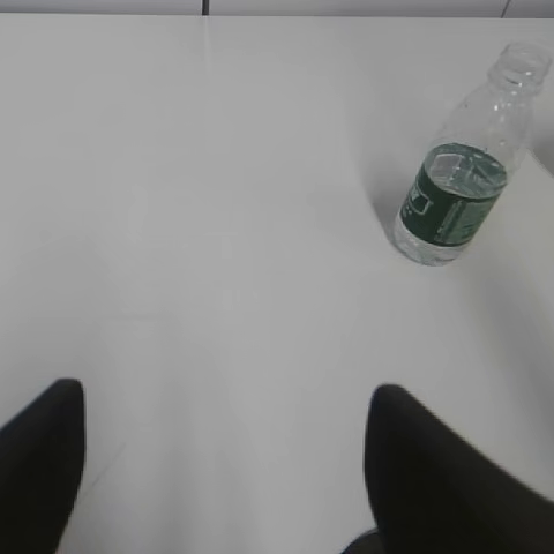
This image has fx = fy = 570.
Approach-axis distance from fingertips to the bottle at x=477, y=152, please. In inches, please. 11.0 inches
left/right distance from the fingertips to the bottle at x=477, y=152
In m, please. right 0.166 meters
